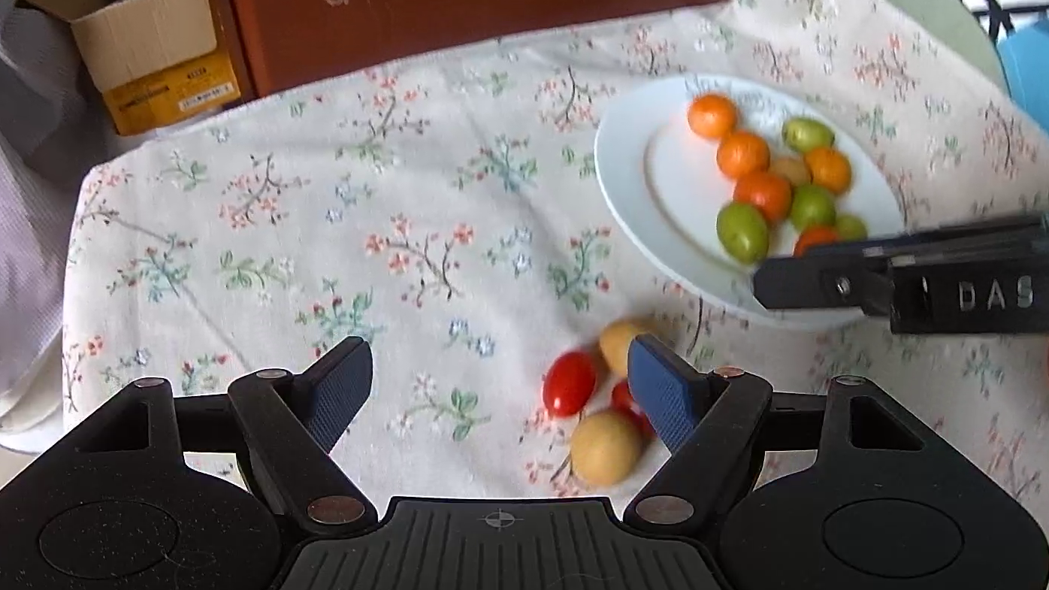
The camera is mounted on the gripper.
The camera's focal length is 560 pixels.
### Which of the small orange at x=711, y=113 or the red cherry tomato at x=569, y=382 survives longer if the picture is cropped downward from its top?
the red cherry tomato

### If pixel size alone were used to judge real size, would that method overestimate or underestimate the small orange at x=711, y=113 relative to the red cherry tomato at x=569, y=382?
underestimate

